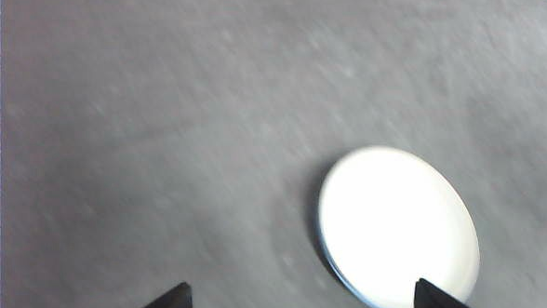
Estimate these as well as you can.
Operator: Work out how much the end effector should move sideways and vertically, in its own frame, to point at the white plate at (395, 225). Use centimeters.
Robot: right 11 / down 15
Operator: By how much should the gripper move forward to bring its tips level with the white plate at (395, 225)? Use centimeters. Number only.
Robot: 37
